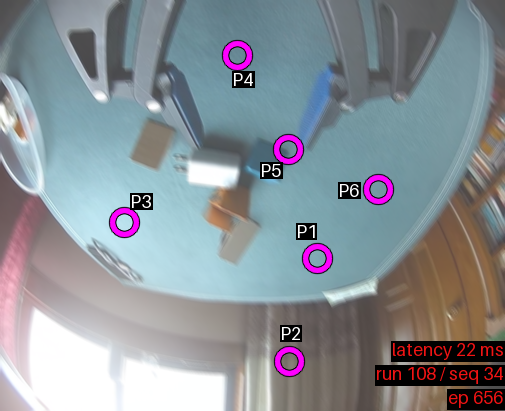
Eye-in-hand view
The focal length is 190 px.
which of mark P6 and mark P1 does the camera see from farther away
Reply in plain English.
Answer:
Of mark P6 and mark P1, the more remote from the camera is mark P1.
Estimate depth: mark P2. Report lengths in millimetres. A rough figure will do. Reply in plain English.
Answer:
The photo places mark P2 at a depth of 621 mm.
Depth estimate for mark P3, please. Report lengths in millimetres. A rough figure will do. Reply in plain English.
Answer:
From the viewpoint of this photo, mark P3 is 252 mm away.
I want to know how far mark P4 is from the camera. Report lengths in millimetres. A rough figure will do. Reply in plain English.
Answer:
As far as I can tell, mark P4 is 110 mm from the camera.
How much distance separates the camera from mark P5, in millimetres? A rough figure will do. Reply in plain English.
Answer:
As far as I can tell, mark P5 is 164 mm from the camera.
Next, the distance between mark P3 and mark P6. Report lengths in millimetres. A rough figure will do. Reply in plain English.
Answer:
Between mark P3 and mark P6, the distance is 353 mm.
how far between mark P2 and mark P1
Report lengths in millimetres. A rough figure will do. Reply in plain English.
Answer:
The distance from mark P2 to mark P1 is 708 mm.
